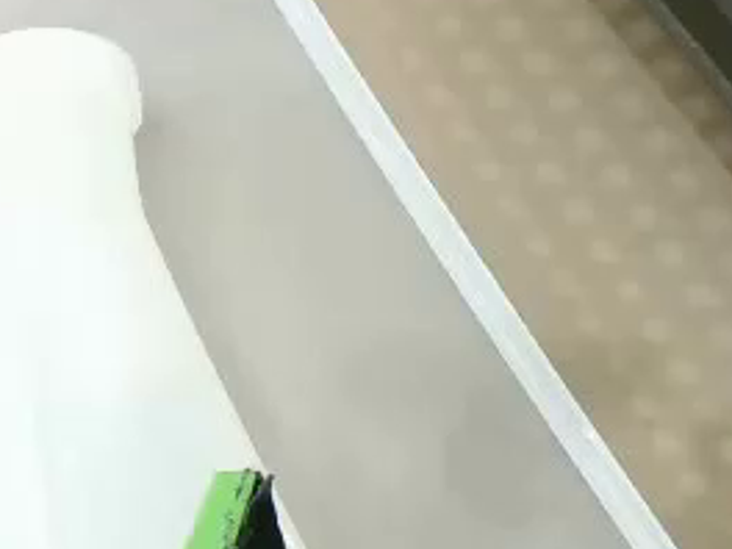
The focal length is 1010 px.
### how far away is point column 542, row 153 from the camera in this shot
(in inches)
9.8

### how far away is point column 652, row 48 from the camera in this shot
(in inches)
9.6

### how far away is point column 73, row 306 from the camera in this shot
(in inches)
8.7

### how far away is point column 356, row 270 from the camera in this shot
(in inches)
10.3

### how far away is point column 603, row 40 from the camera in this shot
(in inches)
9.7

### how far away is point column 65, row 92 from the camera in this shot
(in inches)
9.4

